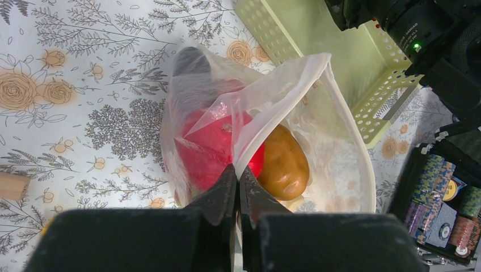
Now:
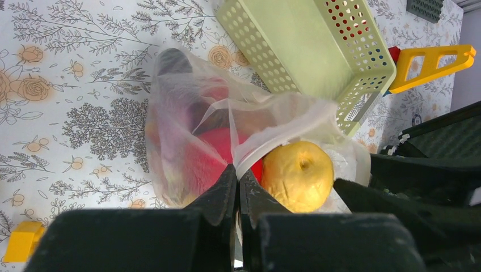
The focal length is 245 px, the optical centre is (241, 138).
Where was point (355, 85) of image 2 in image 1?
[387, 78]
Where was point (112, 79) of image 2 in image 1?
[130, 80]
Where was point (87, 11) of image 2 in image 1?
[105, 12]
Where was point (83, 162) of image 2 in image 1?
[105, 162]
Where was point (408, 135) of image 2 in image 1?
[447, 133]
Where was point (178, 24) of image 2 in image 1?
[195, 20]
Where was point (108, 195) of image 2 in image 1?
[129, 194]
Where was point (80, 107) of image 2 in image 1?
[101, 109]
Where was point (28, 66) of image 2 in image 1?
[52, 70]
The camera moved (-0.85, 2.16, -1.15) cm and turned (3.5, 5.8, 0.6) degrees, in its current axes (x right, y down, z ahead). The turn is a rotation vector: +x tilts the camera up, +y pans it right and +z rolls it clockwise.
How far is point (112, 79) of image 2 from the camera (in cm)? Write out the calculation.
Same point in image 1: (130, 80)
Lens distortion: small
Without the rotation = (130, 80) rotated by (-3.5, -5.8, -0.6) degrees = (100, 94)
Shift in y = 94 - 79 = 15 px
Pixels from centre = 94 - 138 = -44 px
Depth = (focal length * move down - pixels from centre * move ahead) / shift = (245 * 2.16 - (-44) * (-1.15)) / 15 = (529.2 - 50.6) / 15 = 478.6 / 15 = 31.9 cm
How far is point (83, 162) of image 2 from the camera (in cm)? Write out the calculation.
Same point in image 1: (105, 162)
Lens distortion: small
Without the rotation = (105, 162) rotated by (-3.5, -5.8, -0.6) degrees = (70, 181)
Shift in y = 181 - 162 = 19 px
Pixels from centre = 181 - 138 = 43 px
Depth = (focal length * move down - pixels from centre * move ahead) / shift = (245 * 2.16 - 43 * (-1.15)) / 19 = (529.2 - (-49.45)) / 19 = 578.65 / 19 = 30.5 cm
